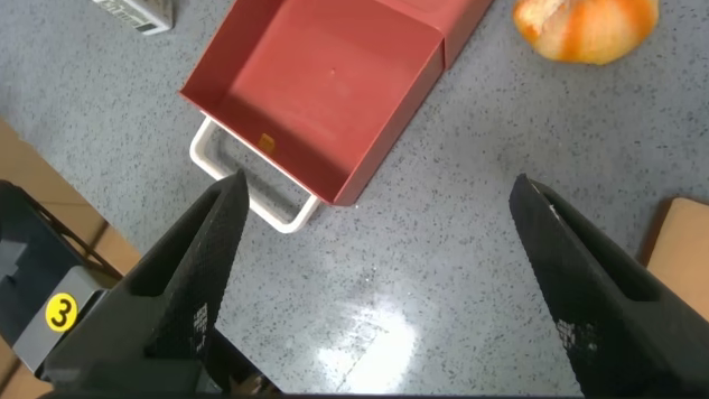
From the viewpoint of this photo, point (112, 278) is 19.5 inches away.
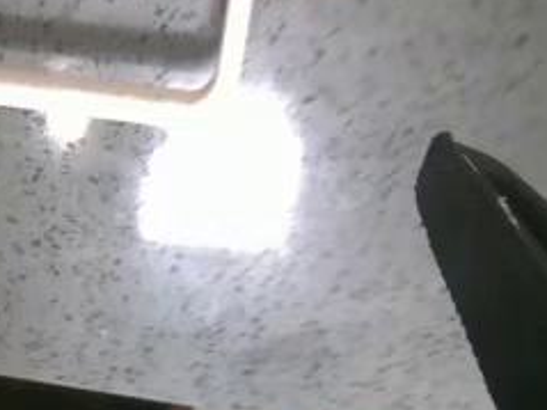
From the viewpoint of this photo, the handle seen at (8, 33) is 9.9 inches away.
